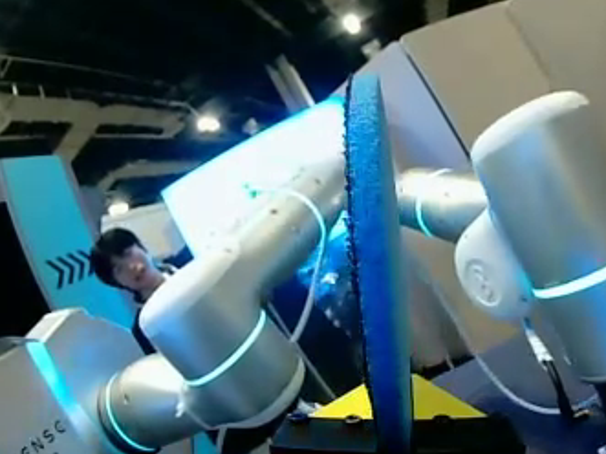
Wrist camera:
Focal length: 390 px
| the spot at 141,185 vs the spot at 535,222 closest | the spot at 535,222 |
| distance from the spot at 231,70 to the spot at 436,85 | 4.36 meters |
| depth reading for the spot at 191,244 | 1.85 meters |
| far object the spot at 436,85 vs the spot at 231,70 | the spot at 231,70 |
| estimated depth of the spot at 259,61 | 5.39 meters |
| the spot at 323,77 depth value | 5.57 meters |
